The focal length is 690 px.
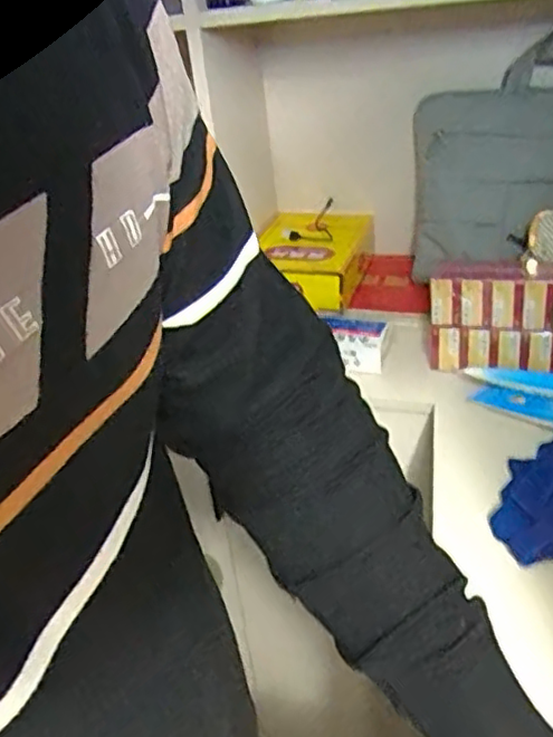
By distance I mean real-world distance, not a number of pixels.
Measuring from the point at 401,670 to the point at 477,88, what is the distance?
0.715m

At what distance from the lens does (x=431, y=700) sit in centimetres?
33.7

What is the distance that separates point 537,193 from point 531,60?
0.517 feet

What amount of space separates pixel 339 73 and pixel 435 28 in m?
0.145

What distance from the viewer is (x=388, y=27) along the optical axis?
0.868 meters

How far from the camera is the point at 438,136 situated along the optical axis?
2.833ft

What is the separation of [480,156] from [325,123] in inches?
8.85

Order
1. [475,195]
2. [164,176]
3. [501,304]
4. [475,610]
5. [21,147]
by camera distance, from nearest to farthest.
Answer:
1. [21,147]
2. [164,176]
3. [475,610]
4. [501,304]
5. [475,195]

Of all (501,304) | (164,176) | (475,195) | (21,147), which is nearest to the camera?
(21,147)

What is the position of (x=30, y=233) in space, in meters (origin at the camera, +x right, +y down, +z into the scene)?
(-0.075, -0.041, 0.206)

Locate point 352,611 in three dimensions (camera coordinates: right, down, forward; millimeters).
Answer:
(38, 122, 357)

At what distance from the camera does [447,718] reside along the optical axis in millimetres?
334

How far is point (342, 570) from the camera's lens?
0.359 meters

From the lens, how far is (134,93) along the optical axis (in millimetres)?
245

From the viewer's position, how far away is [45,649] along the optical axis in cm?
22.0

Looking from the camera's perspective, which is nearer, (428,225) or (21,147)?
(21,147)

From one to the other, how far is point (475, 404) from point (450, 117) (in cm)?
36.7

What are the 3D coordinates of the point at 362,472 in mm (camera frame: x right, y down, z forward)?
(45, 55, 369)

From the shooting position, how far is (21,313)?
0.671 ft

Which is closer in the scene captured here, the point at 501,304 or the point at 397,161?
the point at 501,304

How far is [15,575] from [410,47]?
2.595ft

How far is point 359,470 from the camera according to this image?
36.9 centimetres

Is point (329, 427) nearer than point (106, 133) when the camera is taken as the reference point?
No
